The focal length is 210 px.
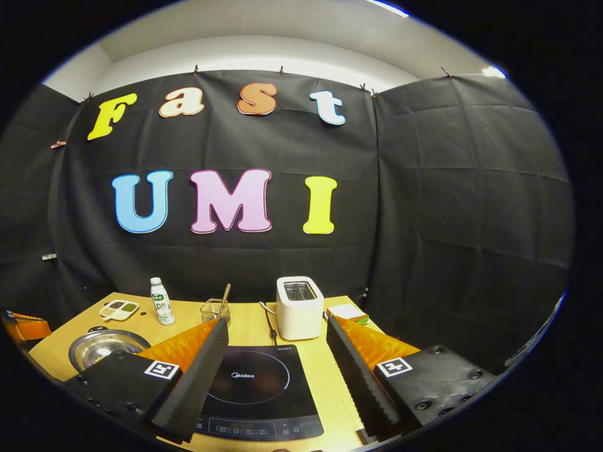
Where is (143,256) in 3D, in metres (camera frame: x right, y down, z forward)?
(-0.752, 0.164, 0.744)

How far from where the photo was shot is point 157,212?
0.75 metres

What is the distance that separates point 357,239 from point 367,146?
2.033 ft

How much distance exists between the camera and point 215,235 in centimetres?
86.3

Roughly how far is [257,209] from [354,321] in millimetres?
667

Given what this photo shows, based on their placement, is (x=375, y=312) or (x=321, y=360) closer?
(x=321, y=360)

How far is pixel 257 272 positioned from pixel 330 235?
425 millimetres

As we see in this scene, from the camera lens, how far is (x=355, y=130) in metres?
1.04

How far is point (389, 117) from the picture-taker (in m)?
1.01

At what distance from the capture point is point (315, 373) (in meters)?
0.39

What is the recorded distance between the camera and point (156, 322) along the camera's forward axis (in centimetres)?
52.2

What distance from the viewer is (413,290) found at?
0.88 metres

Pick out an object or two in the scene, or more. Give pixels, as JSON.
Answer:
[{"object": "black induction cooktop", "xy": [256, 389]}]

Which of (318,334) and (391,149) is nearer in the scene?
(318,334)

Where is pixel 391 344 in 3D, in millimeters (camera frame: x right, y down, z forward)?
(55, 76, 89)

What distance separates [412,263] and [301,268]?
58.2cm

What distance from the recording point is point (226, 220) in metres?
0.87

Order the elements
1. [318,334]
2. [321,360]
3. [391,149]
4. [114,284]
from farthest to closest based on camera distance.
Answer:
[391,149] → [114,284] → [318,334] → [321,360]
